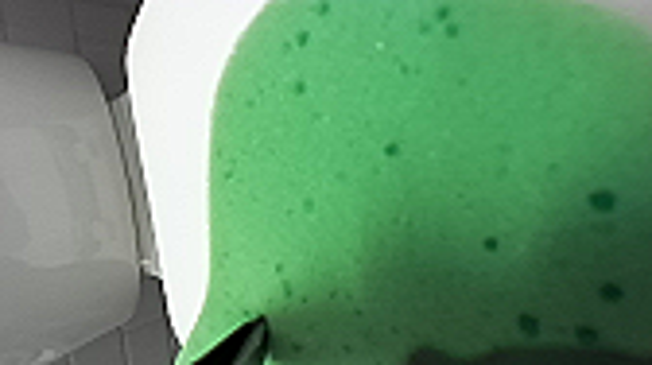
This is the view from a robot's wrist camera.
The surface at (145, 300) appears at a camera distance of 61.3 cm.
The surface at (137, 339) is at a depth of 60.8 cm.
Measured in 3D, the distance from the surface at (145, 300) to the surface at (137, 339) is 7.0 cm.
